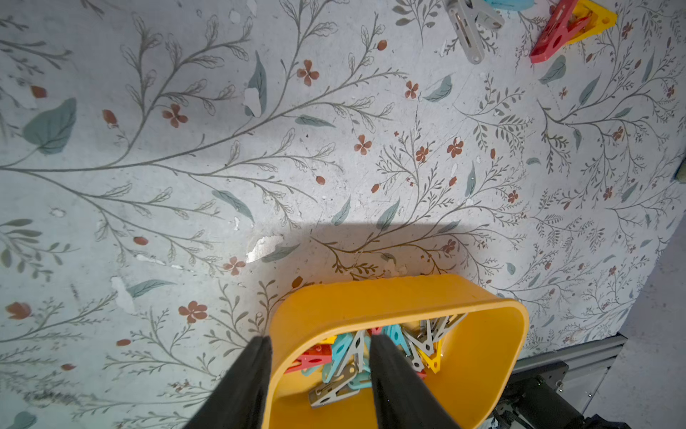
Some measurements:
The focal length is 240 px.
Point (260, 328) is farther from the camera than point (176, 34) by 7.4 centimeters.
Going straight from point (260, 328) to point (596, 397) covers 83.3 centimeters.
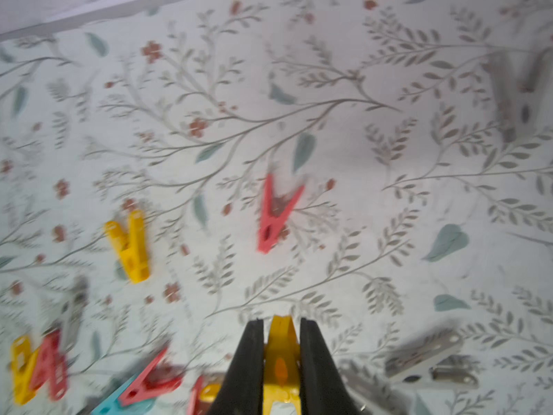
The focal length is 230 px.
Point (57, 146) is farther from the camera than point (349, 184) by 5.2 centimeters.
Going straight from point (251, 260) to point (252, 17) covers 18.1 centimeters.
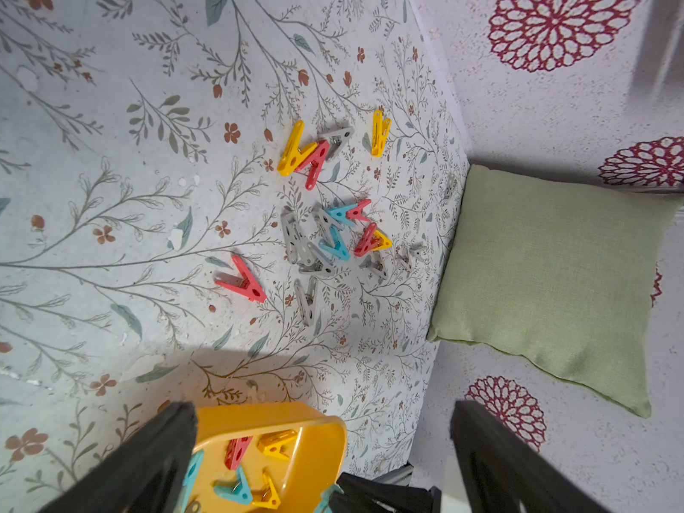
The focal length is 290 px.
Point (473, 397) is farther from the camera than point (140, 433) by 67.8 centimeters.
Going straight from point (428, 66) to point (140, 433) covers 58.5 centimeters.
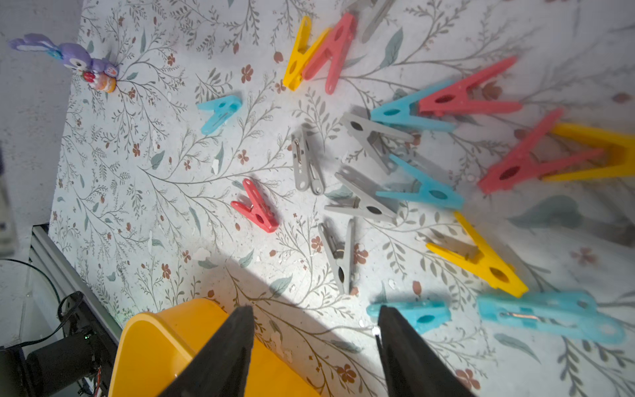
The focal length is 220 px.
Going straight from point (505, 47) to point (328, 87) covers 11.8 centimeters.
